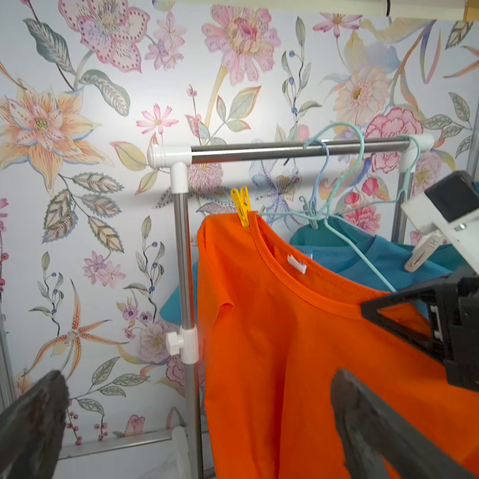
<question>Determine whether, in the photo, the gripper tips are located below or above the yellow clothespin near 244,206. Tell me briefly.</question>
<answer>In the photo, the gripper tips are below the yellow clothespin near 244,206.</answer>
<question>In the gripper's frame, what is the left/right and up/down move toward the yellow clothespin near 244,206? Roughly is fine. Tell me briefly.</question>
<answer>The gripper should go 6 cm right and 5 cm down.</answer>
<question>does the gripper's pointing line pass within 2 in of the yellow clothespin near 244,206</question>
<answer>No</answer>
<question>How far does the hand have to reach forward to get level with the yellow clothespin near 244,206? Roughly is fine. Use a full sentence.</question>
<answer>Moving straight along its axis, the tool tip reaches the level of the yellow clothespin near 244,206 after 30 cm.</answer>
